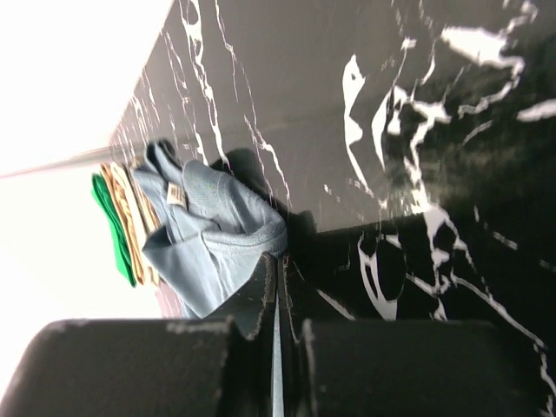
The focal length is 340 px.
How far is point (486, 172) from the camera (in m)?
0.07
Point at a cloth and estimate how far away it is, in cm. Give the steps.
Position in the image: (101, 193)
Endpoints: (95, 174), (132, 286)
Size in the image = sqrt((132 - 95)^2 + (286 - 174)^2) = 118 px
True size ≈ 21.4 cm
Distance from the camera = focal length * true size / size in the image = 340 * 21.4 / 118 = 61.7 cm
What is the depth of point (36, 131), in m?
0.47
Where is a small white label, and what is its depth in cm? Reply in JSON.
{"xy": [176, 195], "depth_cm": 26.1}
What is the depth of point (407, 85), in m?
0.07
